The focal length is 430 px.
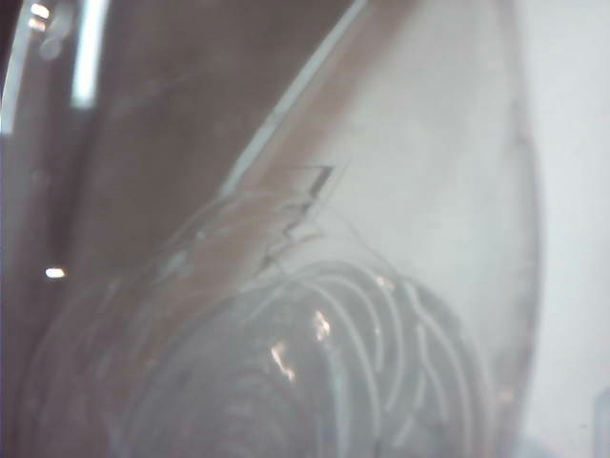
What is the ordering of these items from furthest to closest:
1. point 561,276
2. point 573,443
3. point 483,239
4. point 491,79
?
point 491,79 → point 483,239 → point 561,276 → point 573,443

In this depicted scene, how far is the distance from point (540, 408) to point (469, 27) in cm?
31.4

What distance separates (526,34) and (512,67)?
0.034 metres

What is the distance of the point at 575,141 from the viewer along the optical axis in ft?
0.760

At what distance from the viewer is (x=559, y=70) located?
0.270 meters

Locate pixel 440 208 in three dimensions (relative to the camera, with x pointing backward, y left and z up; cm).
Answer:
(-26.3, -7.8, 1.3)

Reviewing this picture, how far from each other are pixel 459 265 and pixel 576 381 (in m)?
0.078

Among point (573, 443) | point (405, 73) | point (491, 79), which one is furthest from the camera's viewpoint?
point (405, 73)

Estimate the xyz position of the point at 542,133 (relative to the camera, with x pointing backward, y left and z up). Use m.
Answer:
(-0.248, -0.131, 0.055)

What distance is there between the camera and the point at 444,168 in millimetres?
282

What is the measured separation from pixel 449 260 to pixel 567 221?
0.059 m

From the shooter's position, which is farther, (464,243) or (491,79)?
(491,79)

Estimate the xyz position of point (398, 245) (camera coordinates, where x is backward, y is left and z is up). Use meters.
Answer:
(-0.266, -0.053, -0.010)

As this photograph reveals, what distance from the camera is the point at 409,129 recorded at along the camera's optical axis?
1.088ft

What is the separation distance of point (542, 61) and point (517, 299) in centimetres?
17.4

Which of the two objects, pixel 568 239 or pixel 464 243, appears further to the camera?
pixel 464 243

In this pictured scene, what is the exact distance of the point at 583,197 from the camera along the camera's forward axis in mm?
209

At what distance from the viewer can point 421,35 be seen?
1.336 ft

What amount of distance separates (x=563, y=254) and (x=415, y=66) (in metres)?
0.241

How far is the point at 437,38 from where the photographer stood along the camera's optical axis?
0.387 metres

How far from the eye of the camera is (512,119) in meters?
0.270

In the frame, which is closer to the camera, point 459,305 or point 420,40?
point 459,305

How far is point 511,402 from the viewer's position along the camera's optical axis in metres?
0.177
